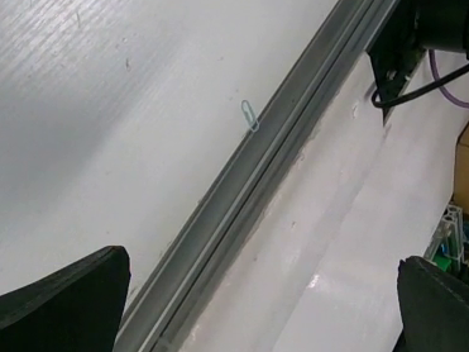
I want to know the distance between the gripper fingertips and the small blue paper clip at column 250, row 115.
=> 22 cm
